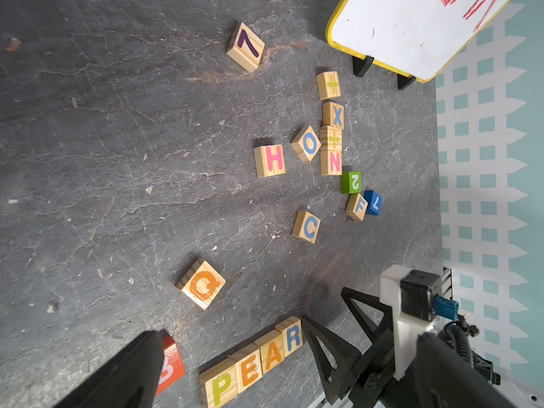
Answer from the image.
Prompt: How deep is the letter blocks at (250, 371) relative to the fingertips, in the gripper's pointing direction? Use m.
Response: The letter blocks at (250, 371): 0.097 m.

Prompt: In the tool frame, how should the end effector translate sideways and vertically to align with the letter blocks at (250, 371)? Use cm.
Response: The gripper should go 3.5 cm left and 17.1 cm down.

